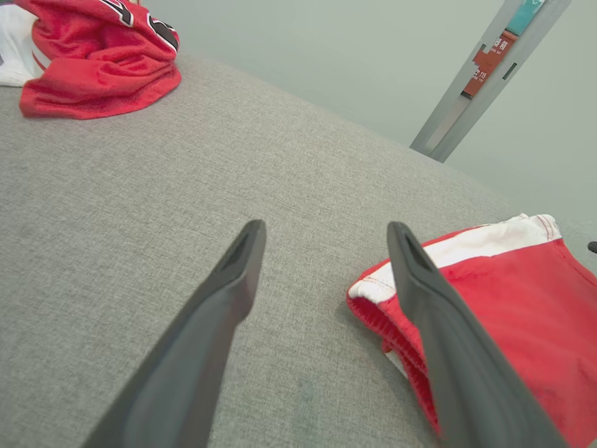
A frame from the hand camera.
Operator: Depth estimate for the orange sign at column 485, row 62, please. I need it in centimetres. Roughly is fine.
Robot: 57 centimetres
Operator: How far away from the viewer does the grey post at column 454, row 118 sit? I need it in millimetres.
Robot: 659 millimetres
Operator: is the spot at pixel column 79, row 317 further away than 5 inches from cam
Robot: Yes
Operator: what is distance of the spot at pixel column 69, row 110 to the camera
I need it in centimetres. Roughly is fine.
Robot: 24 centimetres
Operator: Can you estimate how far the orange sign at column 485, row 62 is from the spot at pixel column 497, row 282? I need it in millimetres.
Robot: 534 millimetres
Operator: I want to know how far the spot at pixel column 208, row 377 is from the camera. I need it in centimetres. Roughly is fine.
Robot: 6 centimetres
